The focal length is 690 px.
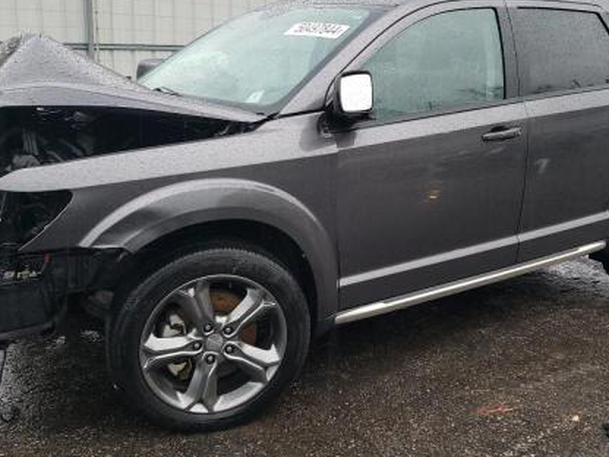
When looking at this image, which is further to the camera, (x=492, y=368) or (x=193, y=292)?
(x=492, y=368)

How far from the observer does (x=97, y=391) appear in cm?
313

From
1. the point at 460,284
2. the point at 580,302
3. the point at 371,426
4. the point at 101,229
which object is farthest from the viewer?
the point at 580,302

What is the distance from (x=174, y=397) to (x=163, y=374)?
103 millimetres

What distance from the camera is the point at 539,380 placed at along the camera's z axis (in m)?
3.30

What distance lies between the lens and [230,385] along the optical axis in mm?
2885

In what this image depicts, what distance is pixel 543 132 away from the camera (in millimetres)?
3495

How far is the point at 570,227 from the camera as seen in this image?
12.4ft

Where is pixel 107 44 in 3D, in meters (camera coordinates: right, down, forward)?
(-2.89, -2.70, 10.20)

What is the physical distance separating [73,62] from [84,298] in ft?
3.11

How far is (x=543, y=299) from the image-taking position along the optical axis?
172 inches

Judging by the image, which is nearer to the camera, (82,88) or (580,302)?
(82,88)

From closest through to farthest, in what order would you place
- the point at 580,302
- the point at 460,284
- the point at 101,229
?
1. the point at 101,229
2. the point at 460,284
3. the point at 580,302

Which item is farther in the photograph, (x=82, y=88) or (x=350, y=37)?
(x=350, y=37)

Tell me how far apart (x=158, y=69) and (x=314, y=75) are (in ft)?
4.35

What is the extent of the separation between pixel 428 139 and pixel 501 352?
4.10 ft

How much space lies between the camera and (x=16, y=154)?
273 centimetres

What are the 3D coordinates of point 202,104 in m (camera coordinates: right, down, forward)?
(-0.41, -0.50, 2.78)

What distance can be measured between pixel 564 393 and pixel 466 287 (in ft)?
2.17

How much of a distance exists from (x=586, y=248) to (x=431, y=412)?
1.56 metres

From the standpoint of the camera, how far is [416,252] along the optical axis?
320 cm

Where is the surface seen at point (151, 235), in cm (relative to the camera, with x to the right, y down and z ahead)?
(-55, 2, 251)

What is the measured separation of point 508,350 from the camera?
11.8 ft
